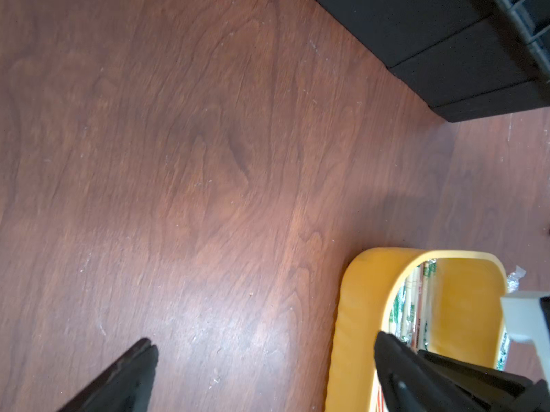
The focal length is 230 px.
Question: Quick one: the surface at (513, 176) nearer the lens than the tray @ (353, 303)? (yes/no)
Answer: No.

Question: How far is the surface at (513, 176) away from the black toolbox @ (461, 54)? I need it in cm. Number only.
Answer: 25.8

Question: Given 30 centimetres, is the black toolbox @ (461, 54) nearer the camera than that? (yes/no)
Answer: Yes.

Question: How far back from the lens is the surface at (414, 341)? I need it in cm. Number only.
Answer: 27.5

